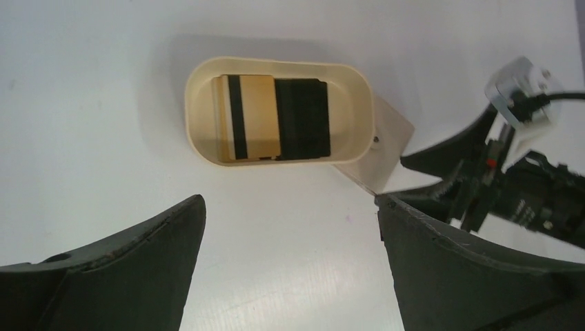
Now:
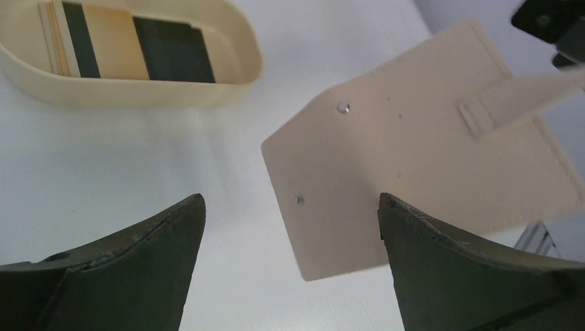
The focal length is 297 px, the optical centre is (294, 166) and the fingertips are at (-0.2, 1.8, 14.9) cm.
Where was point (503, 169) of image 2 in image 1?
out of view
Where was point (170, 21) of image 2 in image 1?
[302, 78]
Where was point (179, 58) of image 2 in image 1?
[304, 118]
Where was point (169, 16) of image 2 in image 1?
[302, 76]
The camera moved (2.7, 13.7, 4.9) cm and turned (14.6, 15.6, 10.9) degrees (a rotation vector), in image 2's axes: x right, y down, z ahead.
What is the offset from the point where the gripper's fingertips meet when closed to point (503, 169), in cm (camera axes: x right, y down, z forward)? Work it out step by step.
Match in image 1: out of view, so can't triangulate
Depth by eye ≈ 13.4 cm
Right of the camera ≈ 9.6 cm
Down from the camera ≈ 0.1 cm
From the fingertips = (right, down, depth) - fingertips = (9.6, 0.1, 13.4) - (-0.2, 1.8, 14.9) = (9.8, -1.7, -1.5) cm
Would closing now pinch that exact spot? no
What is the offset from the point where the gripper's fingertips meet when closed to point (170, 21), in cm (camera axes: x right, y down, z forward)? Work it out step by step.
Match in image 1: (302, 78)
Lens distortion: small
Corrected for the turn = (302, 78) rotated by (-14.6, -15.6, -10.9) degrees = (211, 162)
Parallax in y = 162 - 21 = 141 px
Pixels from centre = 162 - 166 = -4 px
Depth = (focal length * move down - pixels from centre * move ahead) / parallax = (297 * 13.7 - (-4) * 4.9) / 141 = (4068.9 - (-19.6)) / 141 = 4088.5 / 141 = 29.0 cm
Right of the camera ≈ -12.2 cm
Down from the camera ≈ -14.4 cm
From the fingertips = (right, down, depth) - fingertips = (-12.2, -14.4, 29.0) - (-0.2, 1.8, 14.9) = (-12.0, -16.2, 14.1) cm
Would closing now pinch that exact spot? no
